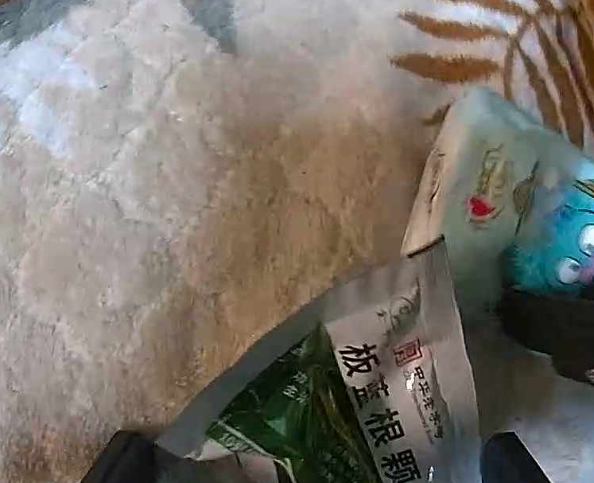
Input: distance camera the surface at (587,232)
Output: It's about 10.5 cm away.
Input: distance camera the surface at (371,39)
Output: It's about 13.3 cm away.
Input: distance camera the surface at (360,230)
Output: It's about 12.0 cm away.
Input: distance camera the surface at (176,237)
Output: It's about 11.2 cm away.
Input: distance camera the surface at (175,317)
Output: It's about 10.8 cm away.
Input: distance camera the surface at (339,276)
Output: It's about 11.7 cm away.
